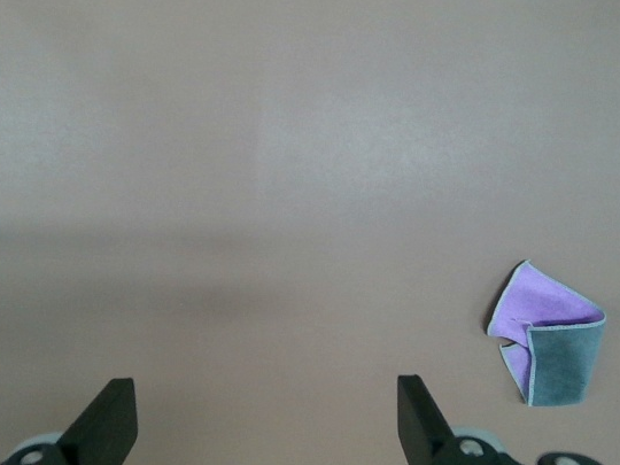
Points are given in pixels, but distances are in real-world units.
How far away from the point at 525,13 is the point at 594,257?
13.73 inches

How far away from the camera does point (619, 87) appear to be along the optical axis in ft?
1.971

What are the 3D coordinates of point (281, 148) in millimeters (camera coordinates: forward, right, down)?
(599, -38, -114)

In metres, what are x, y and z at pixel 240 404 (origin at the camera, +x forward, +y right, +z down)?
(0.637, -0.100, 0.246)

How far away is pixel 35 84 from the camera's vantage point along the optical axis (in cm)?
57.9

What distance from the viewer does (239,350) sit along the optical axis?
0.628 meters

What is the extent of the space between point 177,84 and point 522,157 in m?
0.480

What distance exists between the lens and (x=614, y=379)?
0.652 metres

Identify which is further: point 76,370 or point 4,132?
point 76,370

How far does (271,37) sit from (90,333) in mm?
479

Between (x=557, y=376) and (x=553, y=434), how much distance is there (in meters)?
0.102

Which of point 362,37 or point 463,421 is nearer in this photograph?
point 362,37

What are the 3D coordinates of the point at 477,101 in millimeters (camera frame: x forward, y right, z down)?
(599, 225, -177)

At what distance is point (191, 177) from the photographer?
1.968ft

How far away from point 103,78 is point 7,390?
1.509 feet

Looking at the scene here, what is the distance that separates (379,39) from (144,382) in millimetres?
575

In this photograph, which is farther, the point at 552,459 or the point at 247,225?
the point at 247,225

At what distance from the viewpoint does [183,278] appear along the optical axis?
0.614 m

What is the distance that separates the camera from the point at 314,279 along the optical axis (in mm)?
620

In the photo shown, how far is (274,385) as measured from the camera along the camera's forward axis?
0.635 m

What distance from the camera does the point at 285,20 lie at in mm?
580
